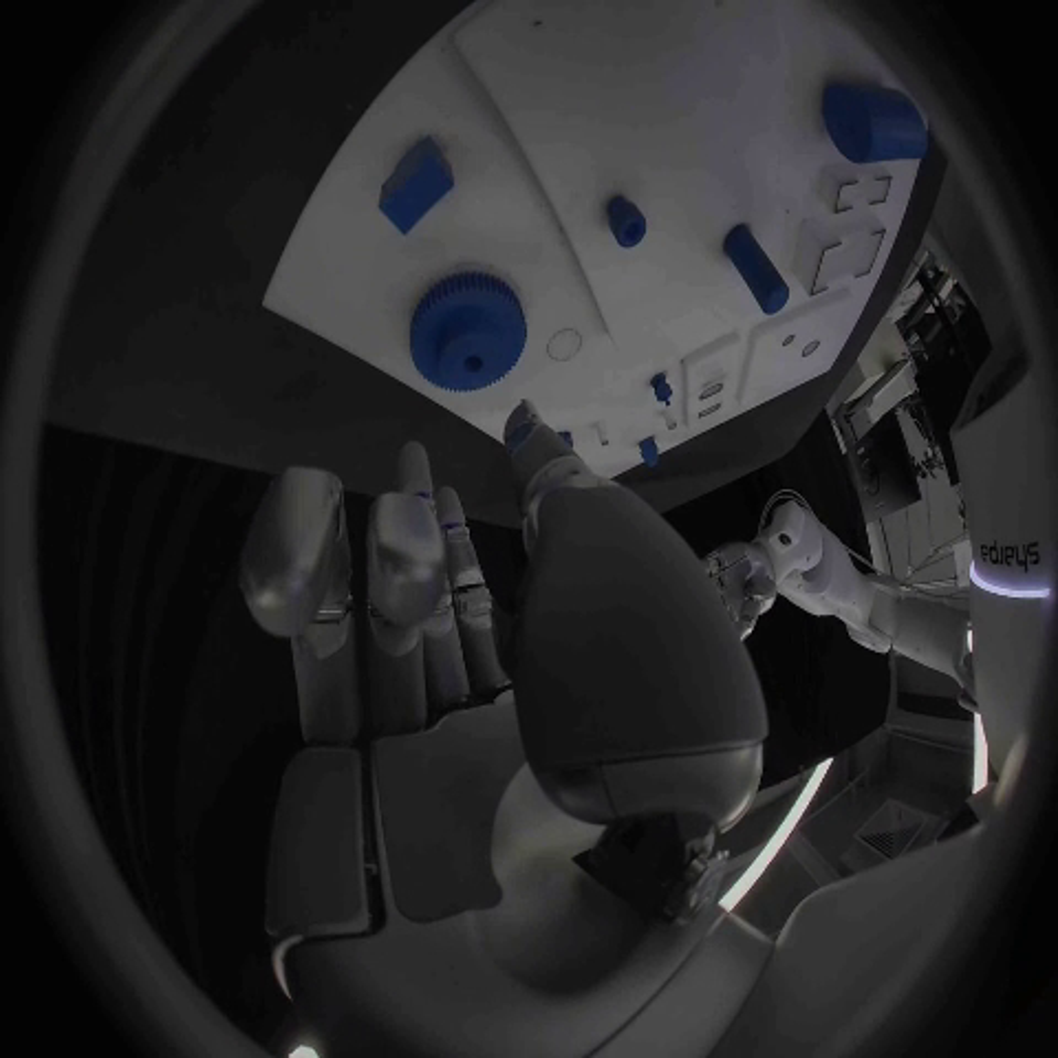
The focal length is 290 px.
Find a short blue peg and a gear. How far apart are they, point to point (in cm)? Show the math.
Short blue peg: pixel (624, 217), depth ≈ 8.1 cm
Gear: pixel (466, 331), depth ≈ 12.0 cm
Offset across the image ≈ 6.6 cm
Depth offset = 12.0 - 8.1 = 3.9 cm
Straight-line distance = √(offset across the image² + depth offset²) = √(6.6² + 3.9²) = 7.7 cm
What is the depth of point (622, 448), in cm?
32.8
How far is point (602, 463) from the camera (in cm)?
35.5
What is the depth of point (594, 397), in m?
0.228
